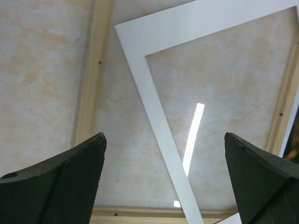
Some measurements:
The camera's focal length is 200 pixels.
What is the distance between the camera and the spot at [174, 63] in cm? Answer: 29.9 centimetres
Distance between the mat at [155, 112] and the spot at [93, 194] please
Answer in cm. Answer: 19.5 centimetres
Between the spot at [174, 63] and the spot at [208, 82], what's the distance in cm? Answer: 6.3 centimetres
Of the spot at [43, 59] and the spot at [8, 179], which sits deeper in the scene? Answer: the spot at [43, 59]
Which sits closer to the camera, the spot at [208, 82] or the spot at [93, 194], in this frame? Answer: the spot at [93, 194]
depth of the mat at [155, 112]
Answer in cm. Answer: 30.7 centimetres
